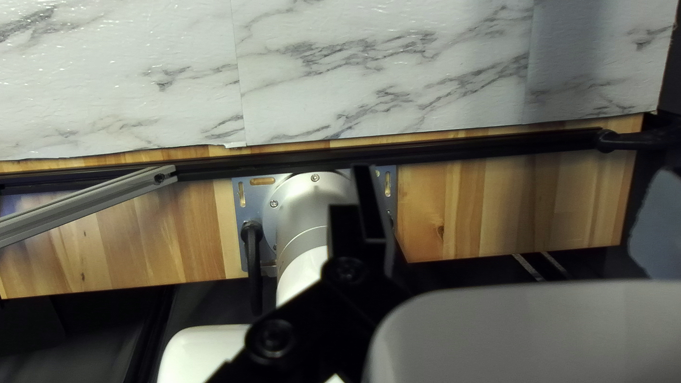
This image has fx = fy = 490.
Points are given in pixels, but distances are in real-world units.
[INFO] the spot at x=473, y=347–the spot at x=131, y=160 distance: 51.0 centimeters
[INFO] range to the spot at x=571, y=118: 56.5 centimeters
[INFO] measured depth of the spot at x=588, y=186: 60.5 centimeters
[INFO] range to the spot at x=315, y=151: 54.3 centimeters
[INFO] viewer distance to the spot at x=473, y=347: 7.3 centimeters
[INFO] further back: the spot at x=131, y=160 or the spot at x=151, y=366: The spot at x=151, y=366
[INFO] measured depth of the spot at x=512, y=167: 58.4 centimeters
